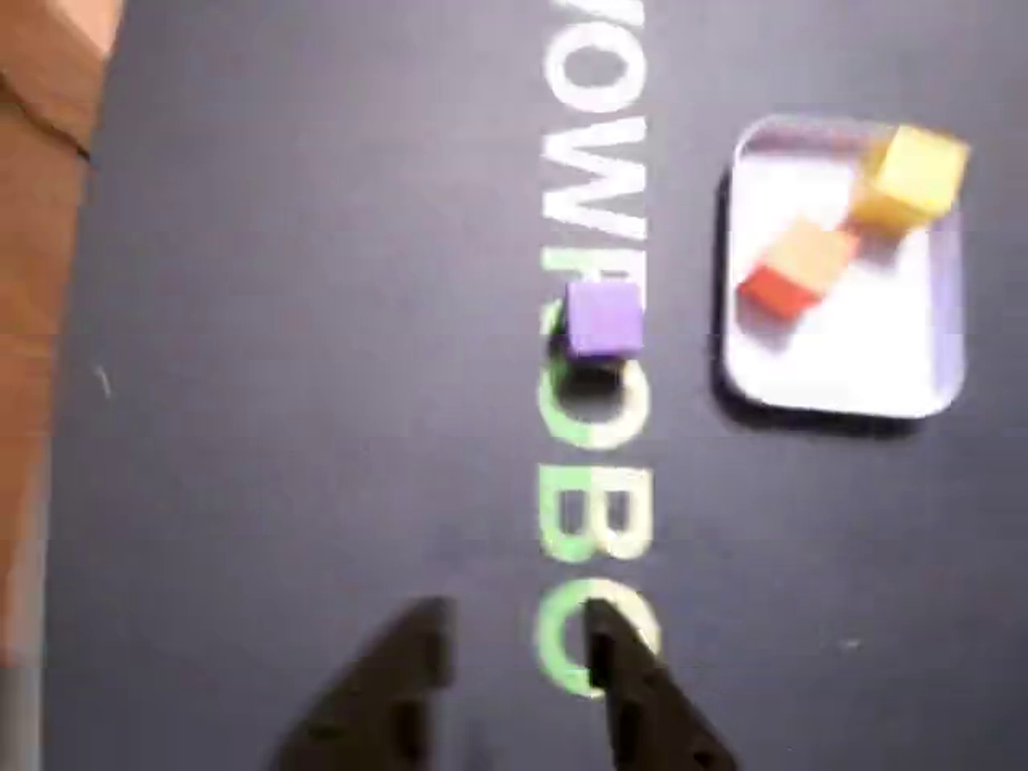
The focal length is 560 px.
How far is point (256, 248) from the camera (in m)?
0.239
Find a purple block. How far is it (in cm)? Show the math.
Location: (604, 317)
Endpoints: (566, 318), (643, 318)
Span in pixels = 643 − 566 = 77 px
Actual span ≈ 3.0 cm
Depth = focal length × actual span / span in pixels = 560 × 3.0 / 77 = 21.8 cm
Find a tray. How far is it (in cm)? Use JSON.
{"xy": [924, 362], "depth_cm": 23.7}
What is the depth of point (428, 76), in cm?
24.7
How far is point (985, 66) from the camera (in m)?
0.260
